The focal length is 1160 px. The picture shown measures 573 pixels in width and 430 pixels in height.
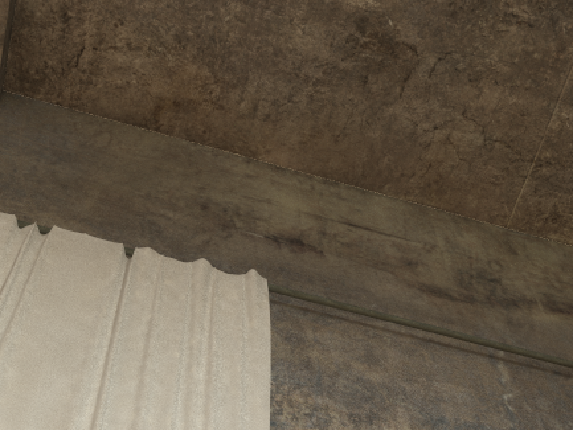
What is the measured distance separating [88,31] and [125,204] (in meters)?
2.03

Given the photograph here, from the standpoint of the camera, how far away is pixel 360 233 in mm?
9901

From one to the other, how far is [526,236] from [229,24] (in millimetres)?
3309

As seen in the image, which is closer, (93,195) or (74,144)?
(93,195)

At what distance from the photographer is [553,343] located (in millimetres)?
8942

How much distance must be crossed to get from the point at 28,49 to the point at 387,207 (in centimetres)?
337

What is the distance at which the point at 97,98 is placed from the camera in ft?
34.8

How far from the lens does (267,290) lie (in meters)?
7.96

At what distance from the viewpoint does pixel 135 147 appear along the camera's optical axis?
10.2 metres

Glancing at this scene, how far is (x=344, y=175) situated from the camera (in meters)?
10.9

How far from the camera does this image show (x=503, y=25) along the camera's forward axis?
1045cm

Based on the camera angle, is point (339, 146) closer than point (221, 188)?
No

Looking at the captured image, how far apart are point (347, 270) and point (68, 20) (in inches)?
131

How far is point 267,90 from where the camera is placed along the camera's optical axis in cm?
1062

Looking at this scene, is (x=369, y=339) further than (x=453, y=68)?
No

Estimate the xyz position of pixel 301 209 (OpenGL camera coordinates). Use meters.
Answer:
(0.12, 0.04, -10.01)

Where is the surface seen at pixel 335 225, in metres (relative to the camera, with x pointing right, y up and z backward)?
(0.41, -0.09, -9.91)

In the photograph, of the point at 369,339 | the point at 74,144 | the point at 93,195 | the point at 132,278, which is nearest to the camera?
the point at 132,278

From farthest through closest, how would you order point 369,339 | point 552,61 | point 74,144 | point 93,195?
point 552,61 > point 74,144 > point 93,195 > point 369,339

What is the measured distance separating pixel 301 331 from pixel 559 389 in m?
1.92

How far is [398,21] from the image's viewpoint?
10.4 metres

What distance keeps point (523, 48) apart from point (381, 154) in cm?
150

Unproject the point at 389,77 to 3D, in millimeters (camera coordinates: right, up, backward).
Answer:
(898, 1161, -10587)
